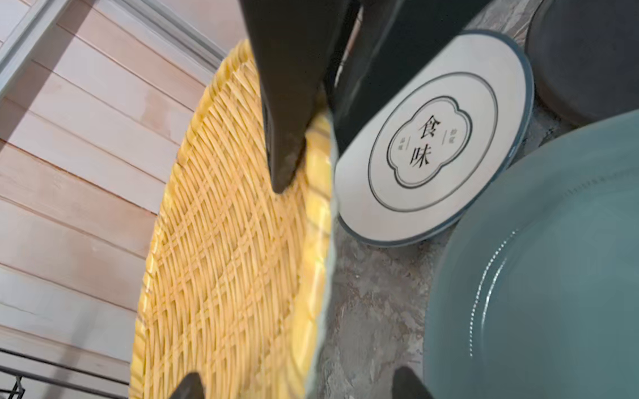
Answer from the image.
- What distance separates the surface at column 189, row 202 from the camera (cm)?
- roughly 19.5 cm
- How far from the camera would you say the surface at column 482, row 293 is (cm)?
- roughly 24.1 cm
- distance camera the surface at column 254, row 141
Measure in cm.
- roughly 15.2 cm
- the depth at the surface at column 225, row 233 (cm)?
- roughly 16.3 cm
